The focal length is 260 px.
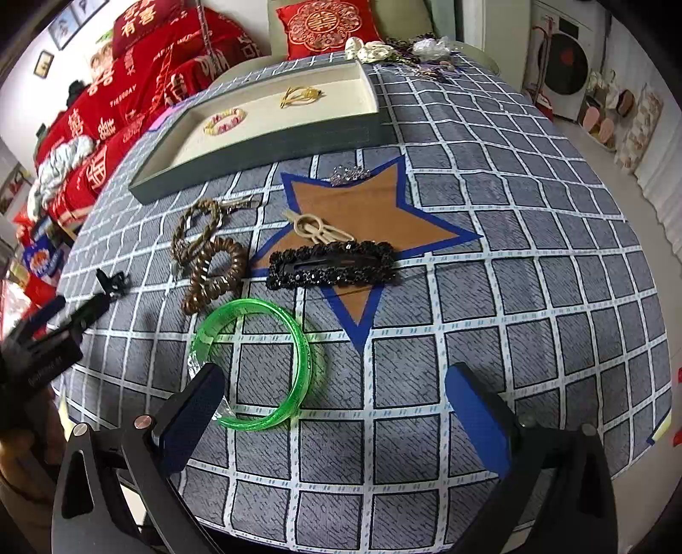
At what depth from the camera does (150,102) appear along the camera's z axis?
3.274 feet

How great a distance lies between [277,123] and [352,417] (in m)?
0.301

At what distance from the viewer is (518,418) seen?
6.1 cm

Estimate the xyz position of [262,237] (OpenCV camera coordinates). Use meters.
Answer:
(-0.052, -0.039, 0.183)

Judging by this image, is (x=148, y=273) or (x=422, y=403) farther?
(x=148, y=273)

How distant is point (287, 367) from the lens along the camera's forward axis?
14.0cm

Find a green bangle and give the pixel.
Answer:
(256, 362)

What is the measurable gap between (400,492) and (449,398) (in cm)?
5.8

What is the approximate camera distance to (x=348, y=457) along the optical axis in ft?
0.375

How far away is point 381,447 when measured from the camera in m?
0.114

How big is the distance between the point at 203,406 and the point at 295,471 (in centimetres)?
6.7

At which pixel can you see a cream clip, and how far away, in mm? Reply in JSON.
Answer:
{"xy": [318, 228], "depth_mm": 177}

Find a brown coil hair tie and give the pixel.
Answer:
(215, 275)

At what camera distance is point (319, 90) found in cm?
27.7

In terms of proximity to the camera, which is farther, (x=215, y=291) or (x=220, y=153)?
(x=220, y=153)

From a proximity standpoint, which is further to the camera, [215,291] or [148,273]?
[148,273]

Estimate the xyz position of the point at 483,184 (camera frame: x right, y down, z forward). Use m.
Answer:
(0.117, -0.084, 0.168)

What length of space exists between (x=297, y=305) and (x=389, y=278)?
0.056 meters

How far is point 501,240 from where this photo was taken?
146 millimetres

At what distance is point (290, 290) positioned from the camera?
0.160m

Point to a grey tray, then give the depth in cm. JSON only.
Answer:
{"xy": [256, 141], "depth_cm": 19.6}

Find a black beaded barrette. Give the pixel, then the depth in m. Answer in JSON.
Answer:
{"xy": [333, 264], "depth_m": 0.155}
